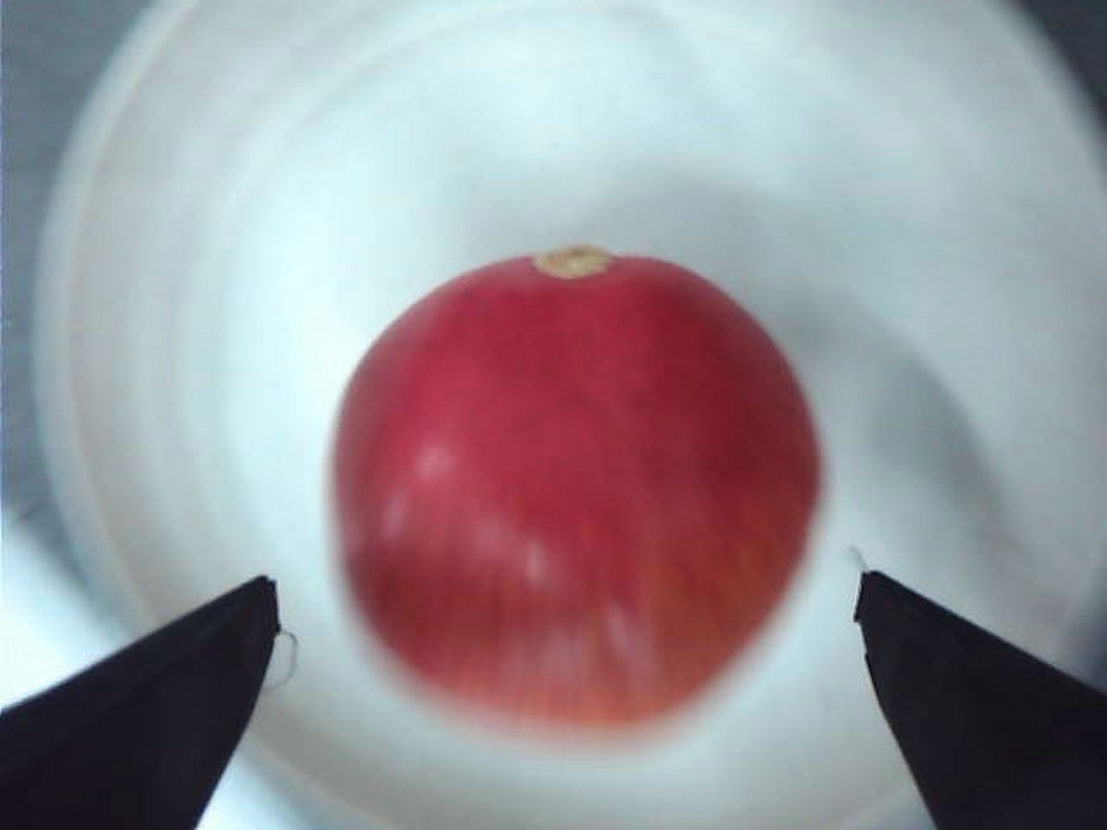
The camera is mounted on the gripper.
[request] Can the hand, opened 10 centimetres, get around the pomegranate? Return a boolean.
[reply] True
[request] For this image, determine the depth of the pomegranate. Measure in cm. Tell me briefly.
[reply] Looks like 9.7 centimetres.
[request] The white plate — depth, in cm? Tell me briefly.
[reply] The white plate sits about 14.5 centimetres away.
